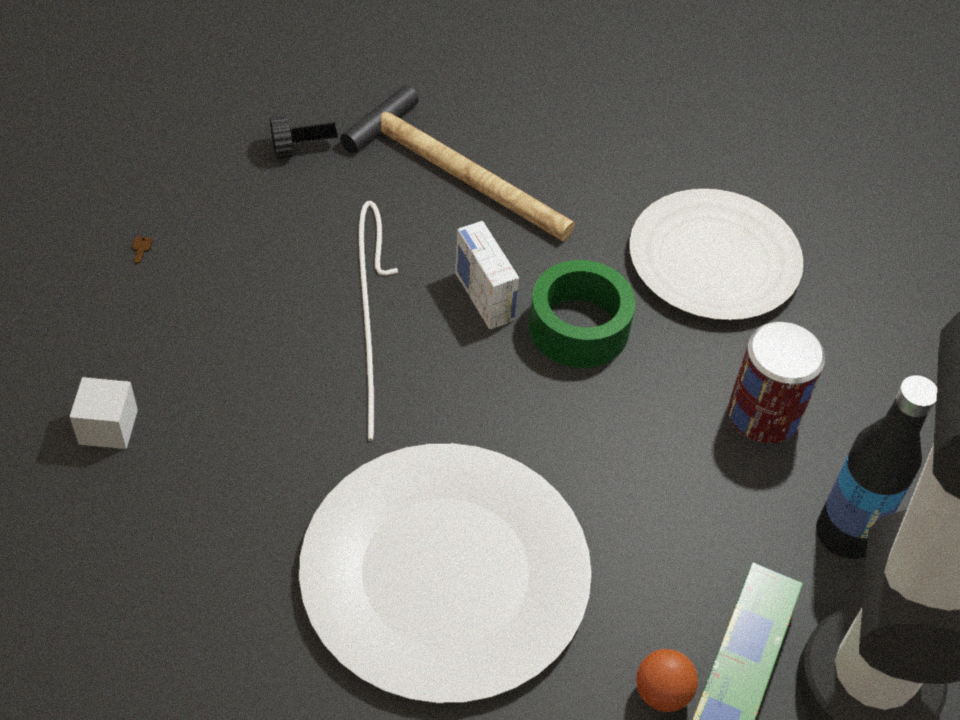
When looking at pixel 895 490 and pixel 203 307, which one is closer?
pixel 895 490

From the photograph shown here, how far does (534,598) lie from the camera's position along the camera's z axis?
4.136 ft

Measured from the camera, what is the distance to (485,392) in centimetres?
140.7

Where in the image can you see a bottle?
(876, 471)

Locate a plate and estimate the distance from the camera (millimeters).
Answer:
(445,573), 1275 millimeters

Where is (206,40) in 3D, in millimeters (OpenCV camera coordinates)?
(-339, -396, 1711)

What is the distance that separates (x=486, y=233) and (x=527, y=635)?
43.3 cm

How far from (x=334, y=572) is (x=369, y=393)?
0.208 m

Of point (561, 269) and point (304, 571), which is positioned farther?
point (561, 269)

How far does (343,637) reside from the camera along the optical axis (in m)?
1.222

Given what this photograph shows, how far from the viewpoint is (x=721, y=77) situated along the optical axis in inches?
67.57

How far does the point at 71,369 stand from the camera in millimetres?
1399

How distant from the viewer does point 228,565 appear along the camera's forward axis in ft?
4.178

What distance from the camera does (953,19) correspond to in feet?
5.931

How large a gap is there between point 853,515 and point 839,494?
22 millimetres

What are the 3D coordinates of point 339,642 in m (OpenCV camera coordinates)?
(-0.124, 0.249, 1.218)

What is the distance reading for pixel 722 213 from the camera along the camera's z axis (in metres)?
1.562

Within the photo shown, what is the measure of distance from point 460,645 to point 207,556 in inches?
9.84

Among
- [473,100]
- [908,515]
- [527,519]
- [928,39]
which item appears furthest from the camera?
[928,39]
